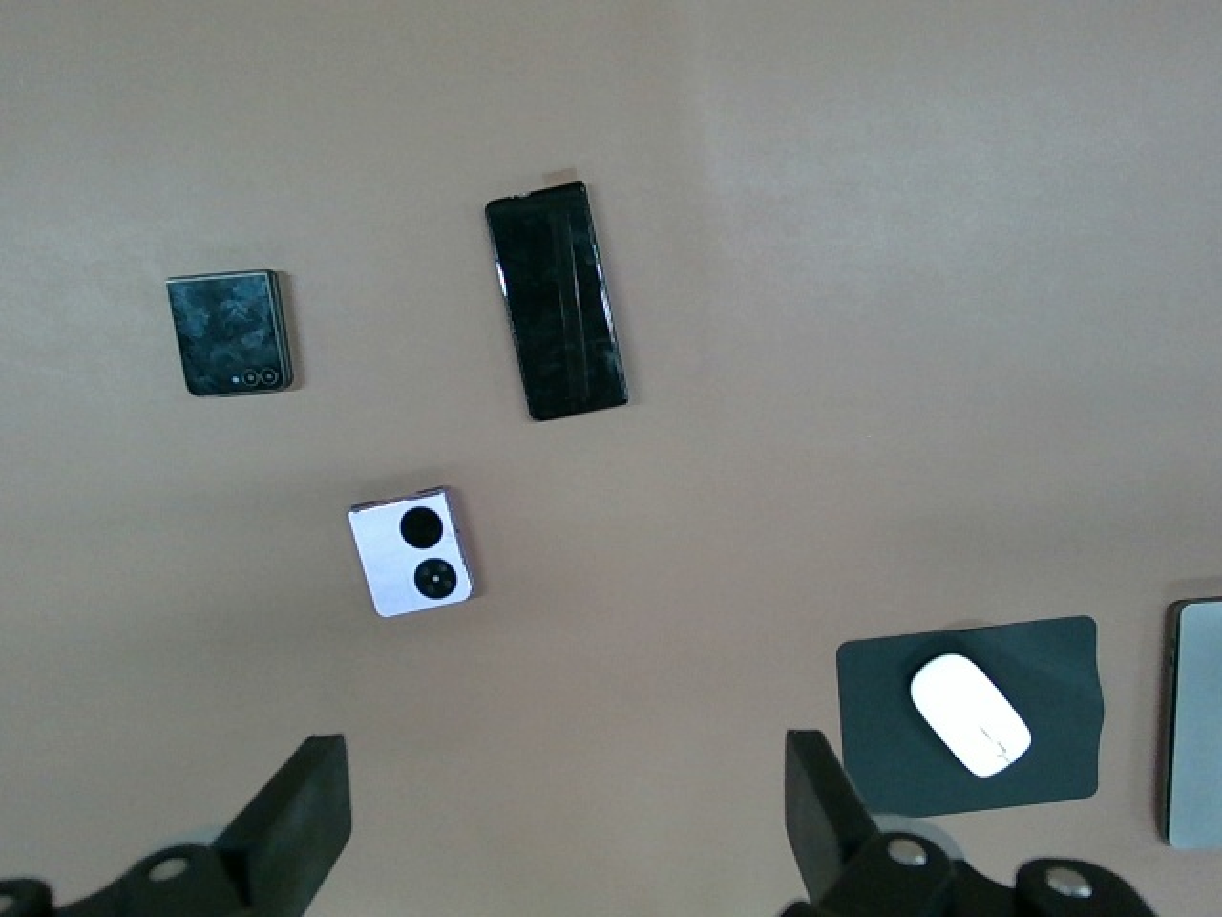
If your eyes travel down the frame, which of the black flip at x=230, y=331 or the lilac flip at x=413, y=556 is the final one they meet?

the lilac flip

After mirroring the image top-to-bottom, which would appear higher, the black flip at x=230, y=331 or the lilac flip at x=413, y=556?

the lilac flip

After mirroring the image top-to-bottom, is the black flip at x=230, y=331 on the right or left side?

left

